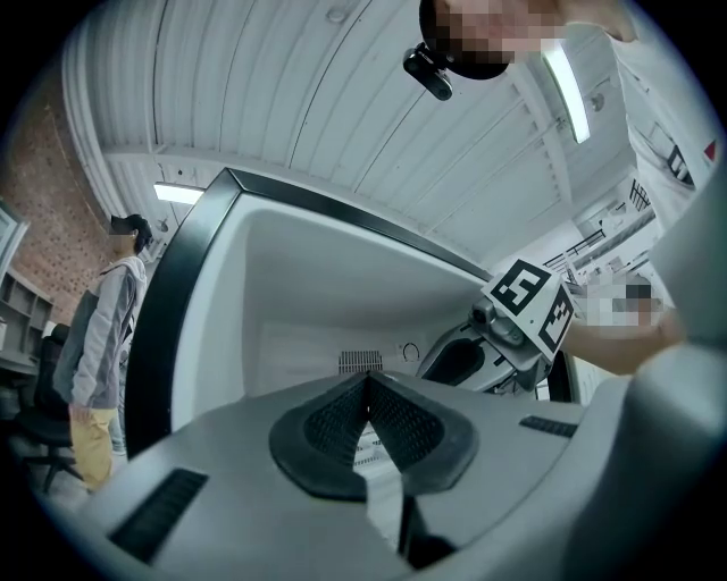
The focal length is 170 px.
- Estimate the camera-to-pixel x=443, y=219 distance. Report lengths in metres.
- About 2.19 meters.
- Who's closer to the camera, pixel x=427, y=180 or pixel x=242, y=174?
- Pixel x=242, y=174.
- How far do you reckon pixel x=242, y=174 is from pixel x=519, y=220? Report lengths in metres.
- About 3.50 meters.
